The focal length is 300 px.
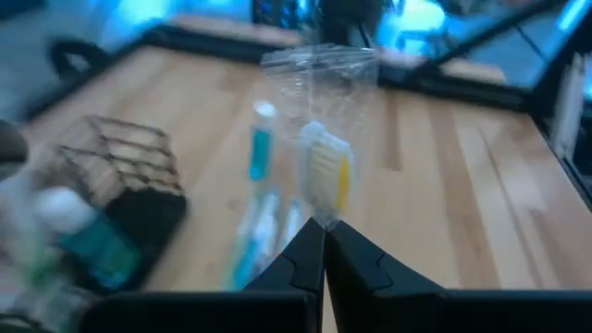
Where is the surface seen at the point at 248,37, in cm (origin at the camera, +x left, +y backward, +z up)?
(10.3, -62.4, 27.6)

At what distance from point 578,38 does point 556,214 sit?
0.270 m

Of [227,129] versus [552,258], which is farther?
[227,129]

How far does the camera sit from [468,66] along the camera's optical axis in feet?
2.000

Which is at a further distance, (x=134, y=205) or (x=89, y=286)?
(x=134, y=205)

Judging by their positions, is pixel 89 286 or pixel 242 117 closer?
pixel 89 286

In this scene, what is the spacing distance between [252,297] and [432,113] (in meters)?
0.523

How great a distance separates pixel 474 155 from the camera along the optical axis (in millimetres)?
422

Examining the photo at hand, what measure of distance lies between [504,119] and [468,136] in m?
0.102

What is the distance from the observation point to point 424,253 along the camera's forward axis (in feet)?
0.991

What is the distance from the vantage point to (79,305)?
191 millimetres

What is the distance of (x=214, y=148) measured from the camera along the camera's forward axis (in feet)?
1.276

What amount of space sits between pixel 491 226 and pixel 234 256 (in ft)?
0.926

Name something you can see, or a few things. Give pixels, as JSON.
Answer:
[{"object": "wrapped toothbrush", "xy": [326, 176]}]

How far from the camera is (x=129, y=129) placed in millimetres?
400

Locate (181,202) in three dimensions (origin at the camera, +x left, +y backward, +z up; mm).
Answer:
(116, -300, -33)

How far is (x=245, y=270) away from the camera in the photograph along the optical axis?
25.6cm

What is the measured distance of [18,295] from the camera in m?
0.150
